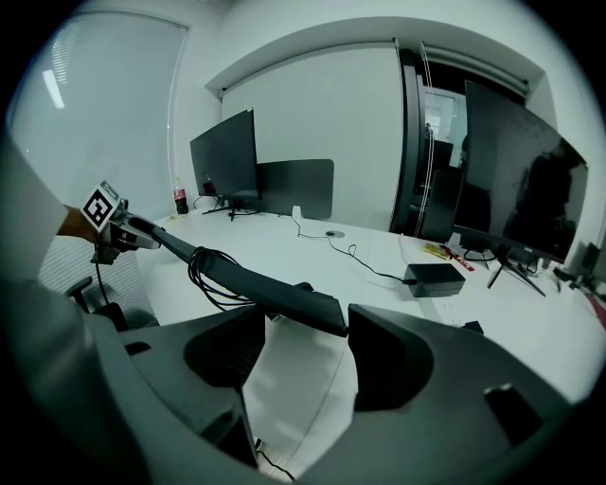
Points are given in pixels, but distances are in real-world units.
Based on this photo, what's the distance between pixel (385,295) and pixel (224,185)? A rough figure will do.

Approximately 31 in.

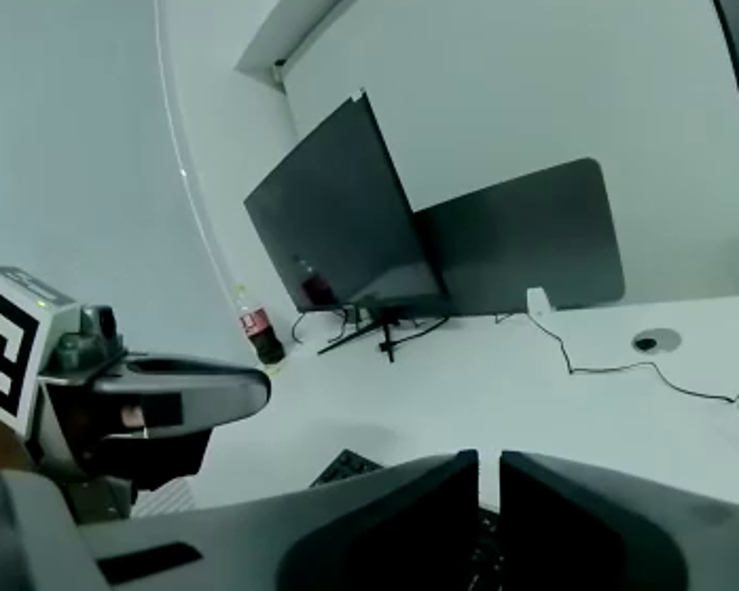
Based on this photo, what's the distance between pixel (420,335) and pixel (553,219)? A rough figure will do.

Approximately 15 in.

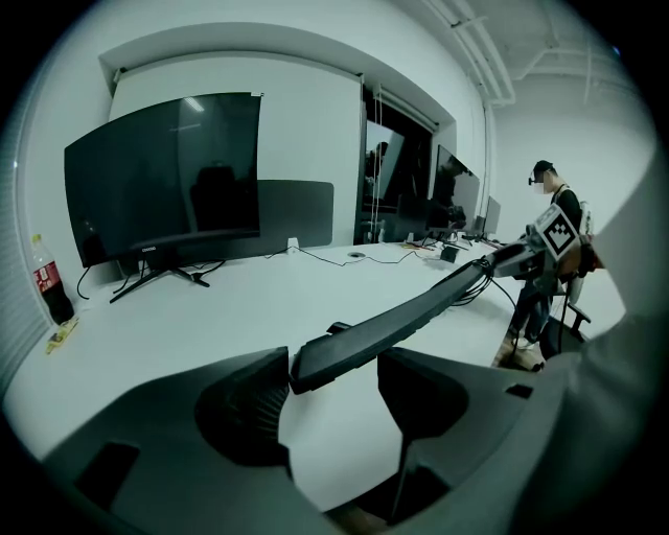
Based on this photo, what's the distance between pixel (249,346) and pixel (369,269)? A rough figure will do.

Approximately 14 in.

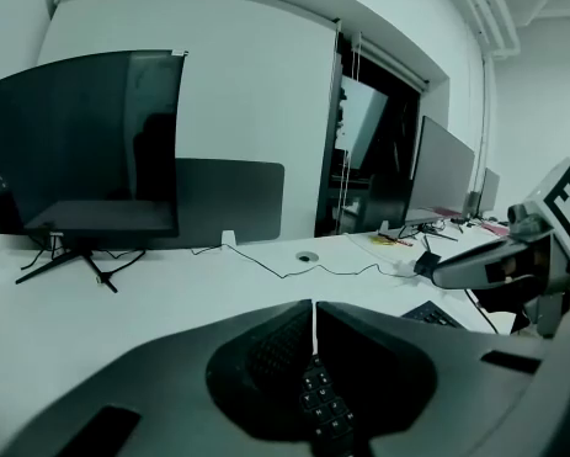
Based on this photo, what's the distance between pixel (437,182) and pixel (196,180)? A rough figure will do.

Approximately 32 in.

